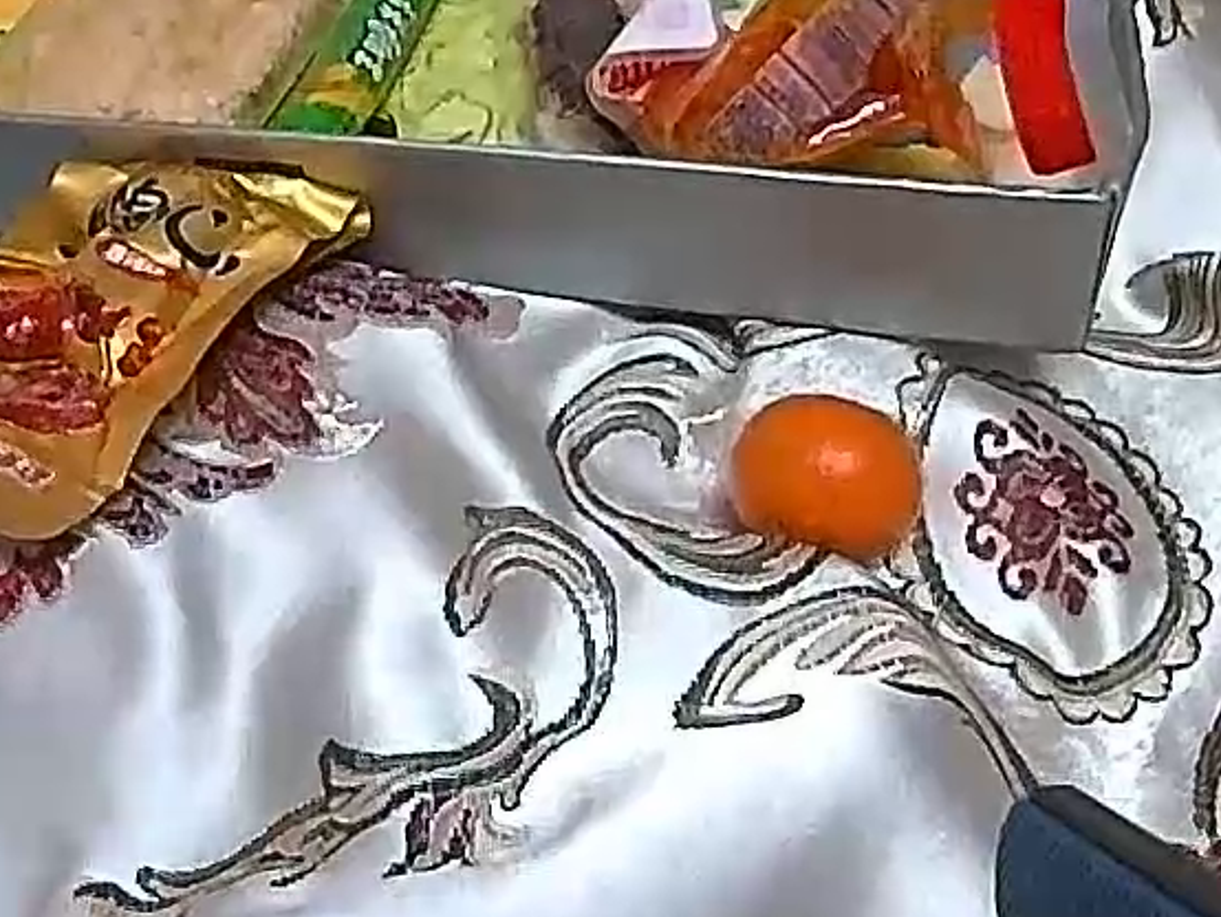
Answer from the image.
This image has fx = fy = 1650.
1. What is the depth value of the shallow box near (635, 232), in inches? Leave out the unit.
12.1
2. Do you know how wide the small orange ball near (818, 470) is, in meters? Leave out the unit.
0.033
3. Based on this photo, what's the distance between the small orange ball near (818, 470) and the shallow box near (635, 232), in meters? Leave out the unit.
0.061
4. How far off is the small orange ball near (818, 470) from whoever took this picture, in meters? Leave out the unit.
0.273
